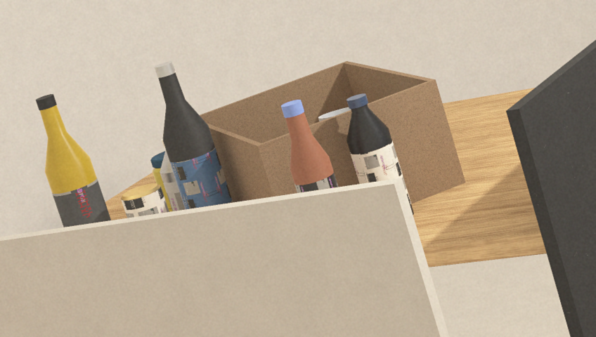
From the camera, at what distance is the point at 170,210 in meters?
3.304

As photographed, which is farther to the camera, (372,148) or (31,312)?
(372,148)

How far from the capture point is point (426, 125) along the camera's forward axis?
9.901 ft

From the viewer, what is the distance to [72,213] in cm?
314.1

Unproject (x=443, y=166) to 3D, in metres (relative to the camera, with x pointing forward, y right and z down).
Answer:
(3.035, 0.224, -0.004)

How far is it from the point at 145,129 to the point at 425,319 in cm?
367.3

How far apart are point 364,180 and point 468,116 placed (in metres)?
0.593

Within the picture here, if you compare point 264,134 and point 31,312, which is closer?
point 31,312

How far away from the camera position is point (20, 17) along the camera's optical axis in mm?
5680

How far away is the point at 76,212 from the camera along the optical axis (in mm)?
3139

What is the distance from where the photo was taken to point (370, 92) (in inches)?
130.00

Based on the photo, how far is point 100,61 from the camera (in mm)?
5869

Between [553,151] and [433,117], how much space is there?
371 millimetres

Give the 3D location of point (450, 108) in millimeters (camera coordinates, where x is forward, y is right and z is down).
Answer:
(3585, 279, -109)

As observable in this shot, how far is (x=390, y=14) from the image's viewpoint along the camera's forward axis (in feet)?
22.009

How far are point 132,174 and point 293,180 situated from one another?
10.171ft

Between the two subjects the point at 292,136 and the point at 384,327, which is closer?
the point at 384,327
